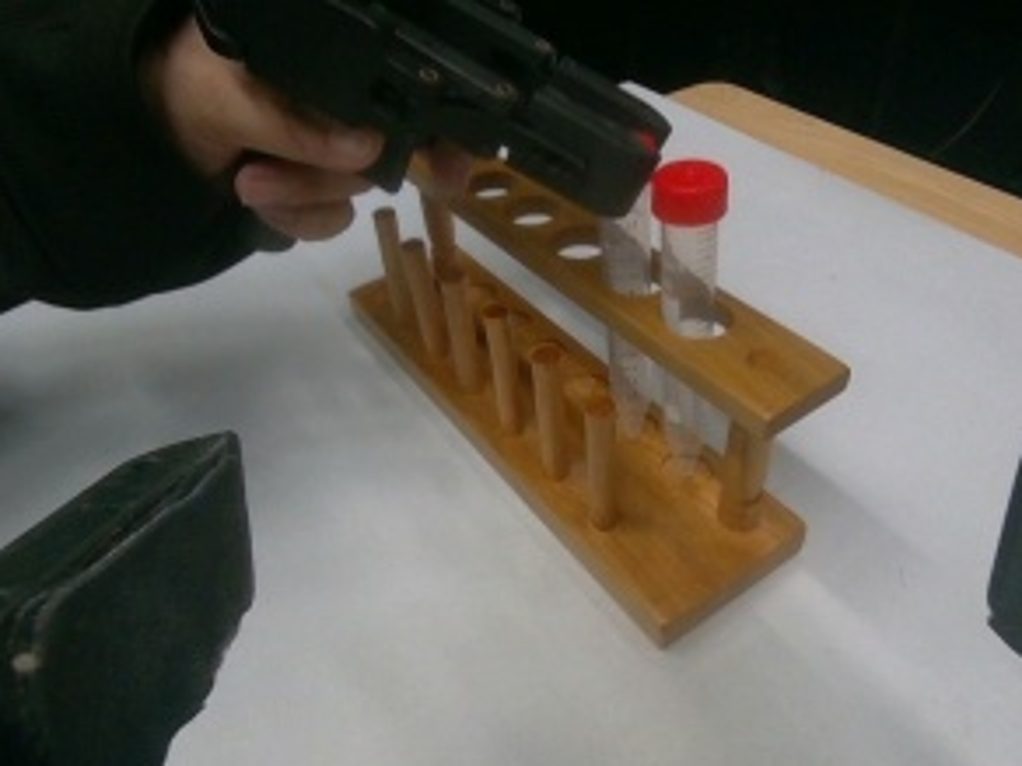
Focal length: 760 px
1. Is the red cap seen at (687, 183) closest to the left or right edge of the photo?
right
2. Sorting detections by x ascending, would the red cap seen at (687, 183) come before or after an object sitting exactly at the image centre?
after
